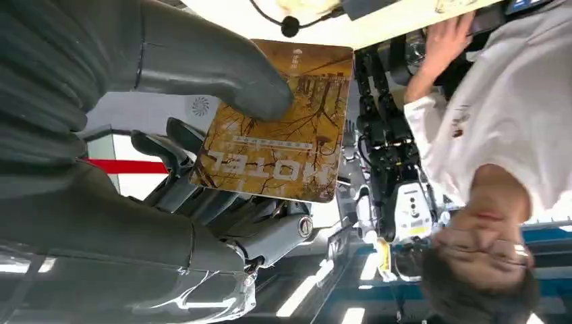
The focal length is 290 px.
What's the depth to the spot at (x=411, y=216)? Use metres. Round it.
1.88

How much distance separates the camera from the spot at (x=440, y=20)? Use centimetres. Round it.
48

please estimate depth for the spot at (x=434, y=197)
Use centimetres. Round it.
206

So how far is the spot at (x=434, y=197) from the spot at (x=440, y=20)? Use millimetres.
1833

